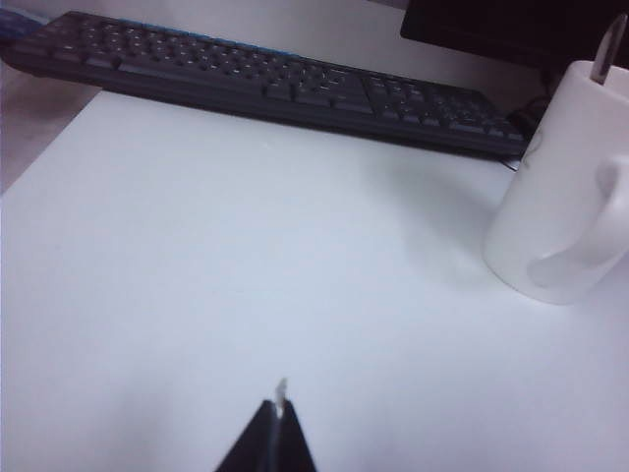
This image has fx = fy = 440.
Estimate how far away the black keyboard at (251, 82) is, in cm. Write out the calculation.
Real size ~ 43.5 cm
Opposite edges: (21, 36), (521, 136)
Size in pixels = sqrt((521 - 21)**2 + (136 - 36)**2) = 510 px
Distance = focal length * real size / size in pixels = 440 * 43.5 / 510 = 37.5 cm
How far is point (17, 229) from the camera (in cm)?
22.2
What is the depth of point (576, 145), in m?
0.219
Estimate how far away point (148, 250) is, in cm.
23.2
